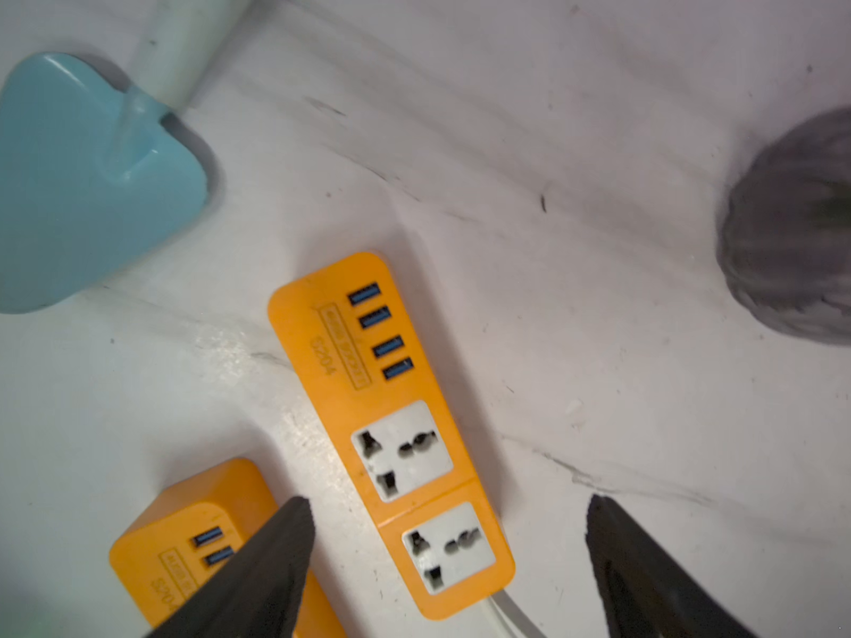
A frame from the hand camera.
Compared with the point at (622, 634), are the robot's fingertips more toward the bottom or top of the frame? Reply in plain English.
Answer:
The robot's fingertips are closer to the top edge than the point at (622, 634).
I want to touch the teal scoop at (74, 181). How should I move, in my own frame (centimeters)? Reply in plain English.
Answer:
Looks like 14.9 centimeters to the left, 6.9 centimeters up and 8.3 centimeters forward.
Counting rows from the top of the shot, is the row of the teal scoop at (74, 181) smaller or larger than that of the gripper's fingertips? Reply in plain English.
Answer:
The row number is smaller for the teal scoop at (74, 181).
